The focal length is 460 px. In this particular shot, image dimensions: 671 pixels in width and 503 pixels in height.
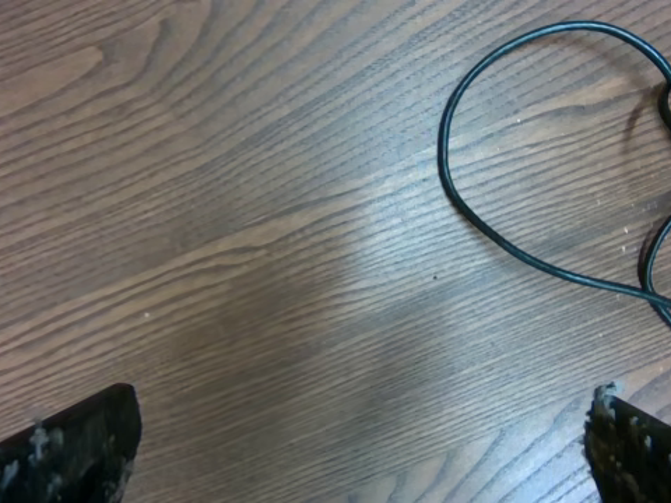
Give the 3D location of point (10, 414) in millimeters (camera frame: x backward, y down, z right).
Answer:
(-264, 90, -179)

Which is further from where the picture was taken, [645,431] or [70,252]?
[70,252]

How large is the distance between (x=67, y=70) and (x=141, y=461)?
0.717 ft

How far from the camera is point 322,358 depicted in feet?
0.837

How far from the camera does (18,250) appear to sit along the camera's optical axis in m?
0.260

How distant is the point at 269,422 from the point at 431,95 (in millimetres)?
203

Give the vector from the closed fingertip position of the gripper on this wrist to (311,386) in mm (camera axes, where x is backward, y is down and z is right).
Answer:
(-161, 42, -20)

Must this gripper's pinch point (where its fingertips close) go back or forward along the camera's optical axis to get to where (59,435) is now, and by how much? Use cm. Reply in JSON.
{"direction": "back", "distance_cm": 2.0}

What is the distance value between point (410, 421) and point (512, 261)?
107 millimetres

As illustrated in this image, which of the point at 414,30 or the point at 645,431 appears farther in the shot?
the point at 414,30

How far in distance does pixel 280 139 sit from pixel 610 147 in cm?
18.5

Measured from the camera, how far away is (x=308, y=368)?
0.256m

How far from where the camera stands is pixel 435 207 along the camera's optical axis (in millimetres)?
249

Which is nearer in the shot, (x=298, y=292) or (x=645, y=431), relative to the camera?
(x=645, y=431)

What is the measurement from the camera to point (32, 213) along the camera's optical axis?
25.9 centimetres

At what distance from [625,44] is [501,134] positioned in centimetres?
8.8

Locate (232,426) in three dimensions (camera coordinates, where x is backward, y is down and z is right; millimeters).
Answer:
(-259, 98, -57)

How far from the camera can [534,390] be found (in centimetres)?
25.1

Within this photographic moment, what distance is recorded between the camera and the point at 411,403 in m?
0.254

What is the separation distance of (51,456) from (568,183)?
0.255 metres

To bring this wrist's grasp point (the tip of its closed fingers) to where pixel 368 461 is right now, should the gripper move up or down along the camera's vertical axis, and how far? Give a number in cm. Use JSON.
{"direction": "down", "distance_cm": 8.6}

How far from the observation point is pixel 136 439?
0.098 metres

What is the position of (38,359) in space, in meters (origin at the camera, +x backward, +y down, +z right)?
(-0.262, 0.060, -0.163)

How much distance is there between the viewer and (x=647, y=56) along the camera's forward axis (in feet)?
0.765

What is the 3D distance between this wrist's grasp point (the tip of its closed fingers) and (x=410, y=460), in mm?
185
